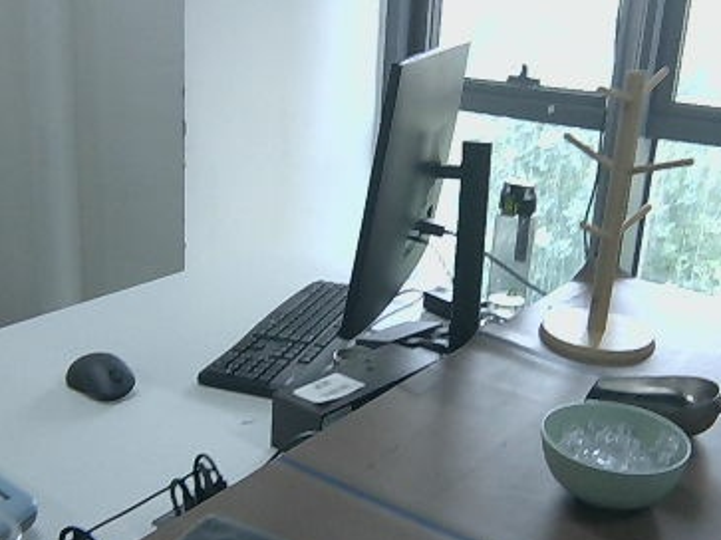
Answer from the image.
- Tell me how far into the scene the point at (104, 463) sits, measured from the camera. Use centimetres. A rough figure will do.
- Somewhere near 106 cm.
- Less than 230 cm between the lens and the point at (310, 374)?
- yep
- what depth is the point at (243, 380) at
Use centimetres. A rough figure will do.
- It's 125 cm away.
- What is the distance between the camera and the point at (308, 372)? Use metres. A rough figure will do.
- The depth is 1.18 m.
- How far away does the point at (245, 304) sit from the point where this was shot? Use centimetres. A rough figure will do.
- Around 157 cm.
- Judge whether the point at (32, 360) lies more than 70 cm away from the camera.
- yep
